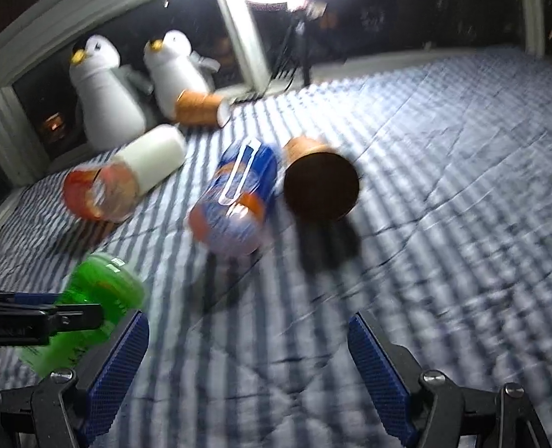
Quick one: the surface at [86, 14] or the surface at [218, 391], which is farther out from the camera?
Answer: the surface at [86, 14]
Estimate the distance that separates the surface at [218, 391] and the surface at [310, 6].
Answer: 659 mm
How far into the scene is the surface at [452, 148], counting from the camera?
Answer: 328 mm
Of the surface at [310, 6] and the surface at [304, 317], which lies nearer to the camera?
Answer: the surface at [304, 317]
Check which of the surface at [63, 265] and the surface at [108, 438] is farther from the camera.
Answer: the surface at [63, 265]
